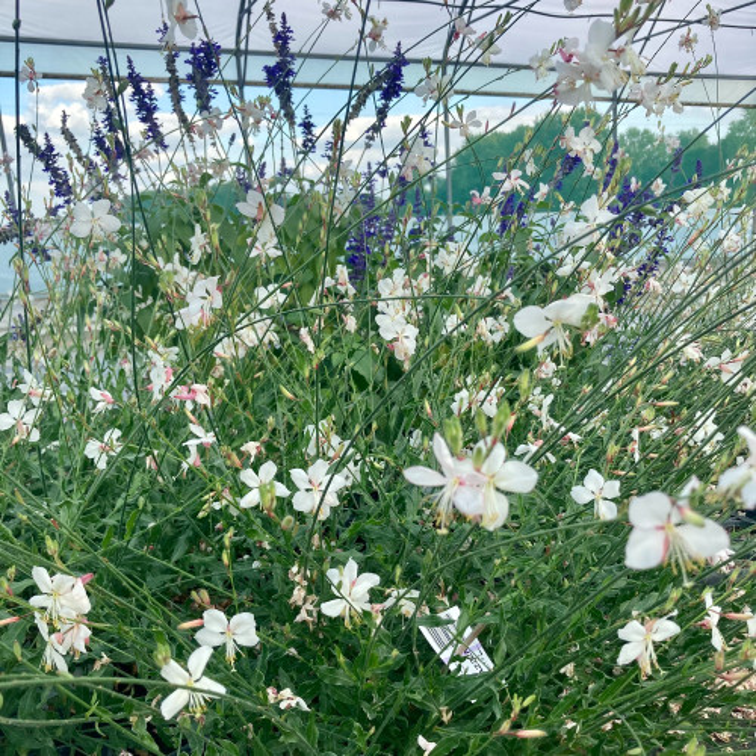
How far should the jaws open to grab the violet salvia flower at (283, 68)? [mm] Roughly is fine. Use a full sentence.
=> Edge to edge, the violet salvia flower at (283, 68) spans 35 mm.
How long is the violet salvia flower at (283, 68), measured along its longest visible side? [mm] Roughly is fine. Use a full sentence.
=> The object referred to as the violet salvia flower at (283, 68) is roughly 129 mm long.
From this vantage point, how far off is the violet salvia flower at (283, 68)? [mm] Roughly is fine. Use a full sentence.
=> The camera depth at the violet salvia flower at (283, 68) is 1427 mm.
